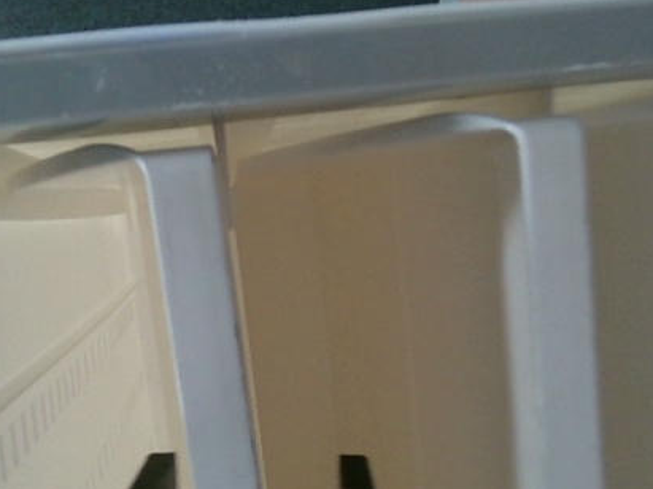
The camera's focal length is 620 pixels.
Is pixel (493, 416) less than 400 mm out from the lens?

yes

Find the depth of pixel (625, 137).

Its depth is about 143 mm.

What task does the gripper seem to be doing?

It seems to be reaching toward or into cream-coloured plastic bins or drawers, though the exact task isn't clear.

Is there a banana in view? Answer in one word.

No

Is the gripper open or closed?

It looks open.

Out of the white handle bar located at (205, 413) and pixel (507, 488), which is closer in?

The white handle bar located at (205, 413), it seems.

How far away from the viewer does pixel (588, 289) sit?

Its depth is about 120 mm.

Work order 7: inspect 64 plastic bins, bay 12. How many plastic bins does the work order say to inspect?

The work order says to inspect 64 plastic bins.

